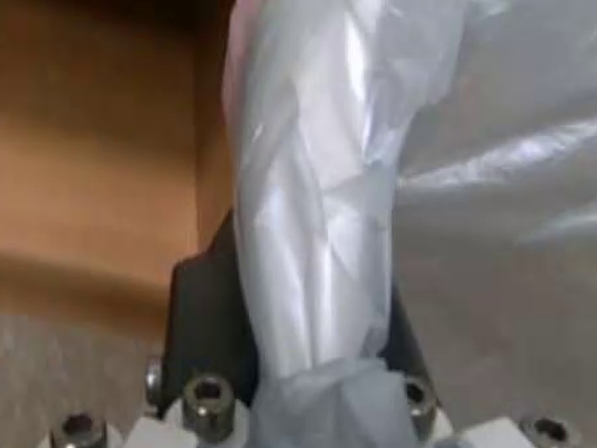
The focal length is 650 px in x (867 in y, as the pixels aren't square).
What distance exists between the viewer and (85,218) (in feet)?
1.31

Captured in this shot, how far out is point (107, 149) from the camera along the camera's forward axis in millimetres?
432

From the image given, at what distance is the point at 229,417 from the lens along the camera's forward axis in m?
0.10

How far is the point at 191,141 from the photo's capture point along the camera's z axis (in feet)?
1.53

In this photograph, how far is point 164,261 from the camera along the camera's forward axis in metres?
0.41

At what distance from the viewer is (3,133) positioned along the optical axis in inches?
15.83

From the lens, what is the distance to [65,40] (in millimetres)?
466

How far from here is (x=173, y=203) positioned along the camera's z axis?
0.43 metres

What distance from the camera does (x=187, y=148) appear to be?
0.46 meters
